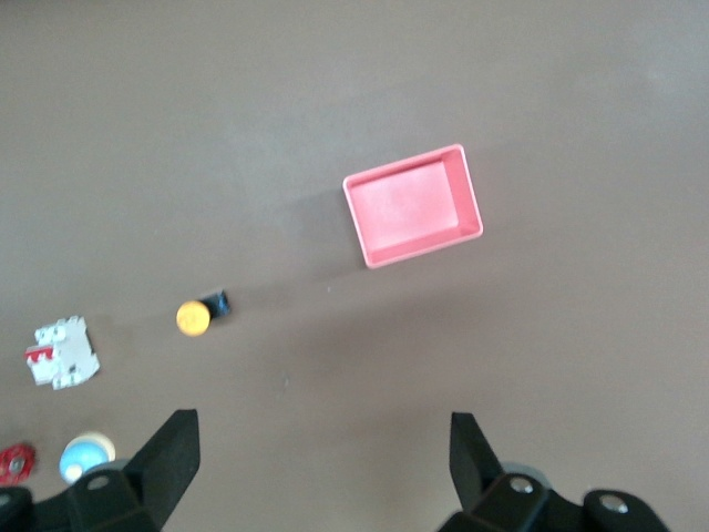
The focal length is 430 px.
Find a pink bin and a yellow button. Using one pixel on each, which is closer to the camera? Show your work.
Pink bin: pixel (412, 205), depth ≈ 56.1 cm
Yellow button: pixel (193, 315), depth ≈ 49.3 cm
Depths: 49.3 < 56.1
Closer to the camera: yellow button
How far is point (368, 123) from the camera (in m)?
0.545
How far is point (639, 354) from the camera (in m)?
0.607
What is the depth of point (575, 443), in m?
0.624
